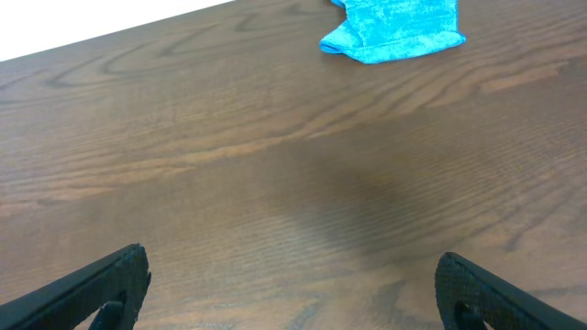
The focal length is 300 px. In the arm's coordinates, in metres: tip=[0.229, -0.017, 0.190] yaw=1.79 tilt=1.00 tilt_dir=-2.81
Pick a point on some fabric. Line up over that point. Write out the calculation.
Fabric: at (392, 30)
Where the gripper would land: (329, 322)
Error right in the picture ≈ 0.111 m
Error up in the picture ≈ 0.360 m
Picture right, in the arm's axes = (cos(yaw), sin(yaw)) = (cos(1.79), sin(1.79)) = (-0.217, 0.976)
Picture up, in the arm's axes = (-sin(yaw), cos(yaw)) = (-0.976, -0.217)
Move = error right * picture right + error up * picture up = 0.111 * (-0.217, 0.976) + 0.360 * (-0.976, -0.217) = (-0.375, 0.030) m
Goal = tip + move = (0.229, -0.017) + (-0.375, 0.030) = (-0.146, 0.013) m
Distance to move = sqrt((-0.375)^2 + 0.030^2) = 0.376 m
Lined up already (within 0.02 m)? 0.376 >= 0.02, so no
